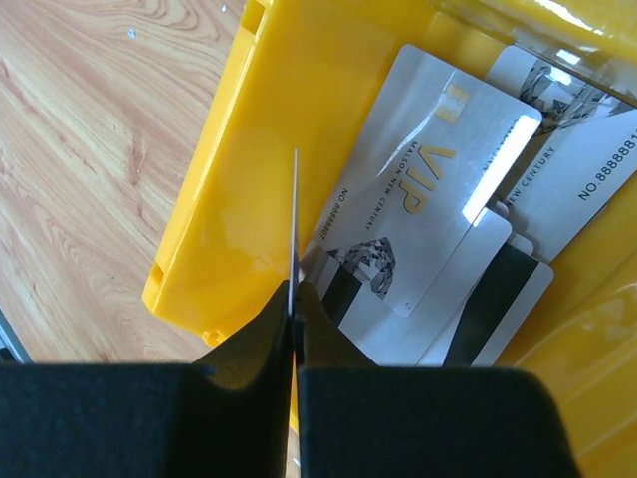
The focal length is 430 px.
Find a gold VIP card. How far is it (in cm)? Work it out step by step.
Pixel: (447, 131)
Edges: (367, 284), (474, 77)
Span in the image = sqrt((474 - 367)^2 + (284 - 77)^2) = 233 px
True span ≈ 8.3 cm
Distance from the camera = focal length * true span / span in the image = 430 * 8.3 / 233 = 15.3 cm
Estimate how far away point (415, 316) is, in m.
0.161
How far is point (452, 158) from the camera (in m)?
0.146
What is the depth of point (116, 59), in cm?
27.6
